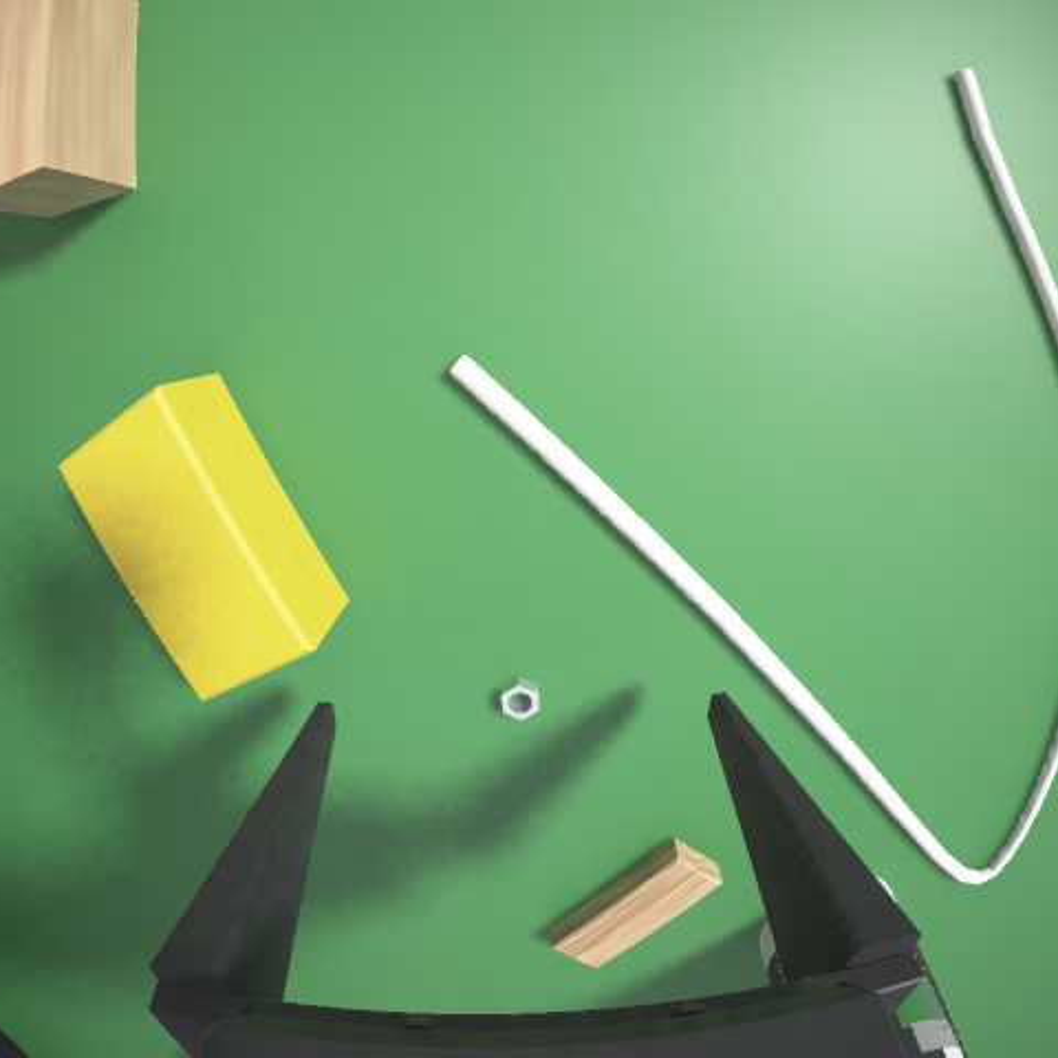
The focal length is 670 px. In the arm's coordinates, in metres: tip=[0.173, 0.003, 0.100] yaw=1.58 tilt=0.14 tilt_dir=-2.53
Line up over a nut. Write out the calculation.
Nut: at (514, 706)
Spot straight below the gripper: (527, 659)
Offset right in the picture ≈ -0.003 m
Offset up in the picture ≈ -0.014 m
Picture right, in the arm's axes = (cos(yaw), sin(yaw)) = (cos(1.58), sin(1.58)) = (-0.009, 1.000)
Picture up, in the arm's axes = (-sin(yaw), cos(yaw)) = (-1.000, -0.009)
Move = offset right · picture right + offset up · picture up = -0.003 · (-0.009, 1.000) + (-0.014) · (-1.000, -0.009) = (0.014, -0.003) m
Target = tip + move = (0.173, 0.003) + (0.014, -0.003) = (0.187, 0.000) m
Distance to move = √(0.014² + (-0.003)²) = 0.014 m
Lined up already (within 0.02 m)? 0.014 < 0.02, so yes
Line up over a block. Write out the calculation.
Block: at (206, 536)
Spot straight below the gripper: (527, 659)
Offset right in the picture ≈ -0.070 m
Offset up in the picture ≈ 0.044 m
Picture right, in the arm's axes = (cos(yaw), sin(yaw)) = (cos(1.58), sin(1.58)) = (-0.009, 1.000)
Picture up, in the arm's axes = (-sin(yaw), cos(yaw)) = (-1.000, -0.009)
Move = offset right · picture right + offset up · picture up = -0.070 · (-0.009, 1.000) + 0.044 · (-1.000, -0.009) = (-0.043, -0.070) m
Target = tip + move = (0.173, 0.003) + (-0.043, -0.070) = (0.130, -0.067) m
Distance to move = √((-0.043)² + (-0.070)²) = 0.082 m
Lined up already (within 0.02 m)? 0.082 ≥ 0.02, so no
